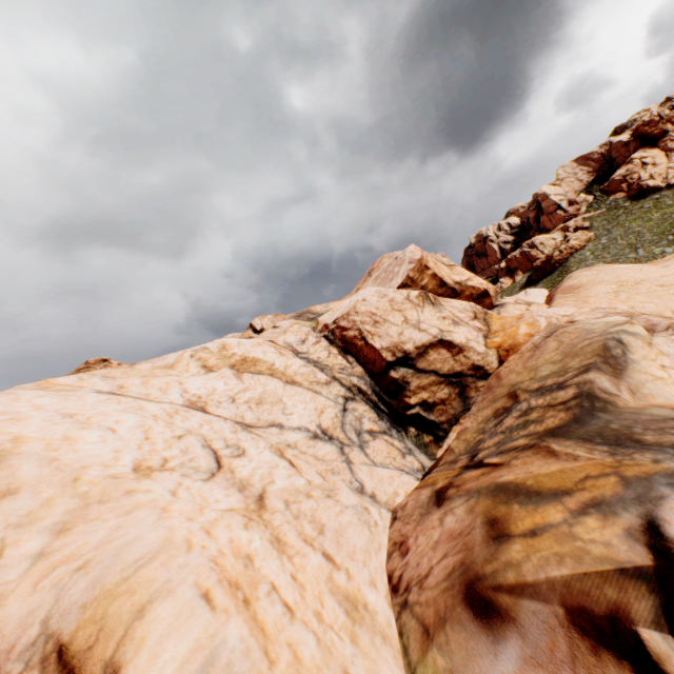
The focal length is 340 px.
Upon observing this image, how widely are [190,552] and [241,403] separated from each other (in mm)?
6800

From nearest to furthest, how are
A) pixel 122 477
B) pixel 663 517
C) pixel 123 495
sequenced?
pixel 663 517 < pixel 123 495 < pixel 122 477

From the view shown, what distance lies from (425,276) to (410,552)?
16.0 meters

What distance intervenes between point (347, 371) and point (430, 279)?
8.30 metres

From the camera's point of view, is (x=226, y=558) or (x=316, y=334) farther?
(x=316, y=334)

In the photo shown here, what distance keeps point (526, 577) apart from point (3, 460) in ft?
28.8

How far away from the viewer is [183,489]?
7145mm

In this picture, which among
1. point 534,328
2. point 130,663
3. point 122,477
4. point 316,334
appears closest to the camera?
point 130,663

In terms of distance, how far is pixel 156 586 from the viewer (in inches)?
186

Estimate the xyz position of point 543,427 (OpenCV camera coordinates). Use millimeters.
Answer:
(5172, 2250, 8422)

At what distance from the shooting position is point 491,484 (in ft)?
22.0

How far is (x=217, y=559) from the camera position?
212 inches

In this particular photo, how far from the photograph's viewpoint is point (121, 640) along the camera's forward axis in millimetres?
4102

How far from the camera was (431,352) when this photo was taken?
1559cm

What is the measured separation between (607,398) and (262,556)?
8.44 m

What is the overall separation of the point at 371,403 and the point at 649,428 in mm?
10786

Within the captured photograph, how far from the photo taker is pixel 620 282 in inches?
804

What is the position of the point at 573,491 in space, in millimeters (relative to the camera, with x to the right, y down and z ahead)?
(3913, 2554, 5578)

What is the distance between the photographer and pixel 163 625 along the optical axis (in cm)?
427

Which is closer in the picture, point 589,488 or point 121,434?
point 589,488

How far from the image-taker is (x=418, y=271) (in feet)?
66.4

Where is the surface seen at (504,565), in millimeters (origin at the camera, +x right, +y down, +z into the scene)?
(2572, 3491, 5160)

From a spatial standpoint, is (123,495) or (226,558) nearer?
(226,558)
